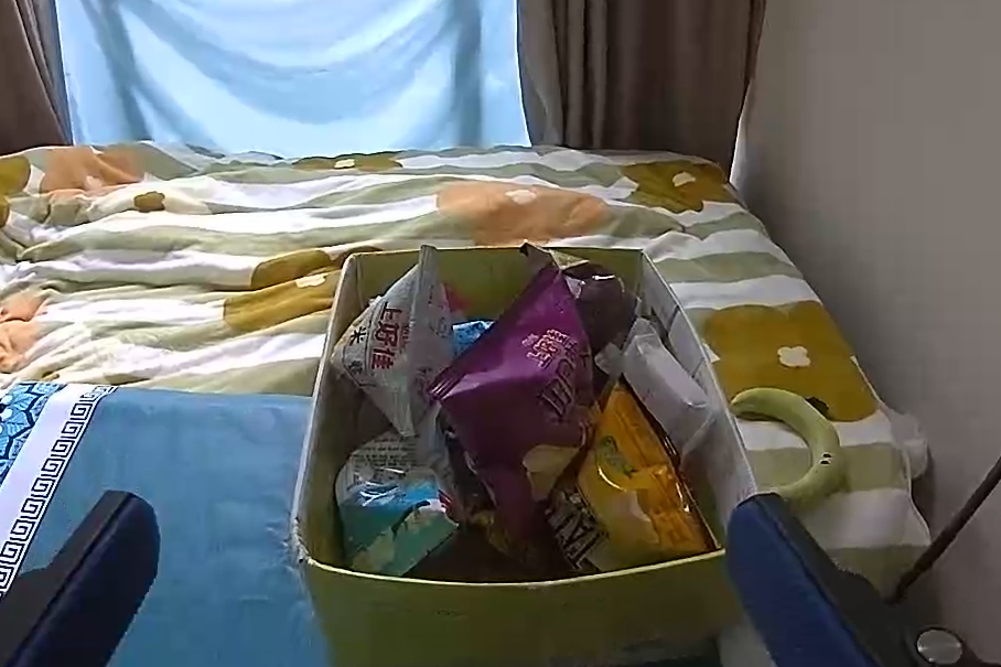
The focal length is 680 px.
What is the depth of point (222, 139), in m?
1.664
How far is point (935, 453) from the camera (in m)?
0.768
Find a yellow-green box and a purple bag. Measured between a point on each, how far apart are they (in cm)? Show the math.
Yellow-green box: pixel (653, 613), depth: about 31.9 cm
Purple bag: pixel (518, 394), depth: about 34.3 cm
Offset in the image plane: about 13.8 cm
Depth offset = 34.3 - 31.9 = 2.4 cm
Total distance = sqrt(offset in the image plane^2 + depth offset^2) = sqrt(13.8^2 + 2.4^2) = 14.0 cm
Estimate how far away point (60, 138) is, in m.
1.483
